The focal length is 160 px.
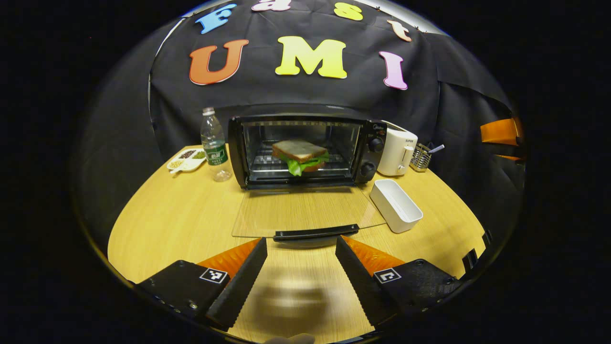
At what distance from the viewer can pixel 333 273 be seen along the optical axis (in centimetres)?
18.7

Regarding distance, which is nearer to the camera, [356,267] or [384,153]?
[356,267]

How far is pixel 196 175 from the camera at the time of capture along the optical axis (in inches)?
14.92

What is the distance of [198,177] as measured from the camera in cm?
37.2

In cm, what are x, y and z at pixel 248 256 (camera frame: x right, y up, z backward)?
(-4.3, -7.2, -9.9)

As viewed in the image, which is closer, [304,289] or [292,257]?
[304,289]

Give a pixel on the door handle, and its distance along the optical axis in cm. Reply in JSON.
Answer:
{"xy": [316, 233], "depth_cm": 21.6}

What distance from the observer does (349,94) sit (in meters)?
0.61

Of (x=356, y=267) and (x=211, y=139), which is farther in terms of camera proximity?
(x=211, y=139)

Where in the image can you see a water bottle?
(214,145)

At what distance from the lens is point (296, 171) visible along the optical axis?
319 millimetres

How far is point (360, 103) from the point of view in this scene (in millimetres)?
637

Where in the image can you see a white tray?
[395,204]

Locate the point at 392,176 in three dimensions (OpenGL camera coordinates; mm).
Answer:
(283, -2, -427)

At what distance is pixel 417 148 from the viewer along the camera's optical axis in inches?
17.11

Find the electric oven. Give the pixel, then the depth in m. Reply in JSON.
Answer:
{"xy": [305, 150], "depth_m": 0.338}

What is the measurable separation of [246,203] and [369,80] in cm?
80.8

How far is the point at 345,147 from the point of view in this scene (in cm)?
37.7

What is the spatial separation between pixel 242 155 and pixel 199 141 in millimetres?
531

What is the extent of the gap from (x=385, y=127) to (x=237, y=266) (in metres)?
0.35

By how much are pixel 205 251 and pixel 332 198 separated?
0.29m
